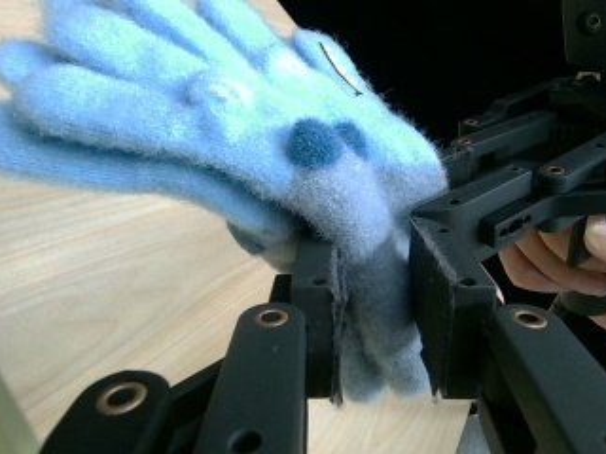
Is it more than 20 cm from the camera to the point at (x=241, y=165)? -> Nope.
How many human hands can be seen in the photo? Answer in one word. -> One
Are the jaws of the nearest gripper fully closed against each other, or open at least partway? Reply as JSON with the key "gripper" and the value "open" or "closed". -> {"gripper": "open"}
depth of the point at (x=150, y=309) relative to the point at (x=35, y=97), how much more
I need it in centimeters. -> Approx. 16.8 cm.
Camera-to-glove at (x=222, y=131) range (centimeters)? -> Approx. 8.6 cm.
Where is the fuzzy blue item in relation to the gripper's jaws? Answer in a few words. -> Between the gripper's jaws
